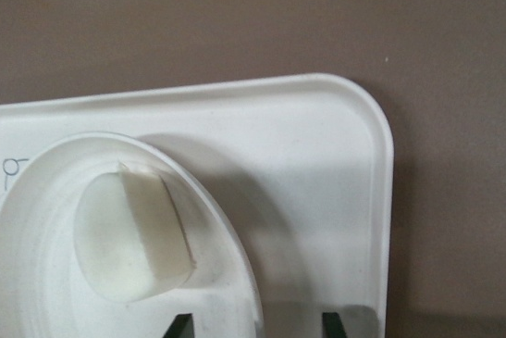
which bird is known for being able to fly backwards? The hummingbird is known for being able to fly backwards.
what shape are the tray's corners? Rounded
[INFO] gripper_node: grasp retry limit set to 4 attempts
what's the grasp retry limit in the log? The grasp retry limit is 4 attempts.
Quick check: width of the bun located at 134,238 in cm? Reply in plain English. roughly 5.2 cm
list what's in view tray, round dish, pale bun-like item, brown surface, dark gripper tips
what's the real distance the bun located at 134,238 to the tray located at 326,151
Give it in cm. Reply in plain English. Approximately 9.6 cm.
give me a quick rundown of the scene A white tray sits on a plain brown surface, with a round white dish on it. A pale, bun-like item with a rounded side and a flat side is in the dish. Two dark gripper tips show at the bottom edge, and there's a handwritten mark on the tray at the left.
